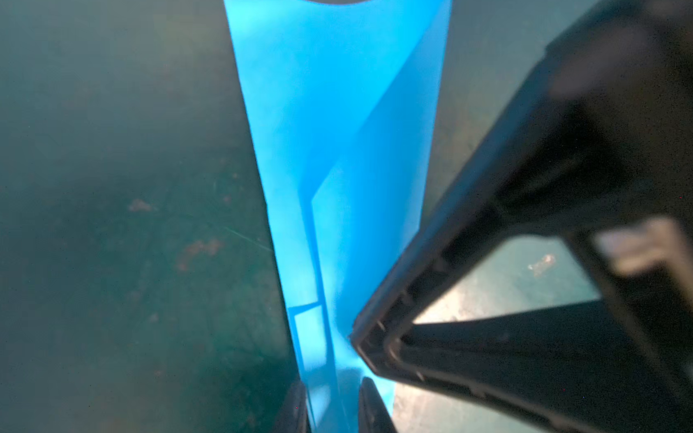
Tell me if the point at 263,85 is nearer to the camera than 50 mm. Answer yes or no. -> no
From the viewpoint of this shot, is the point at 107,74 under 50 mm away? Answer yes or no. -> no
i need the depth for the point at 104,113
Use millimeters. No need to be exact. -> 87 mm
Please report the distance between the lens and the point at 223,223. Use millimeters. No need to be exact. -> 93 mm
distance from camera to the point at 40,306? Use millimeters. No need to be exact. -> 77 mm
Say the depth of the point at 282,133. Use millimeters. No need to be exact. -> 99 mm
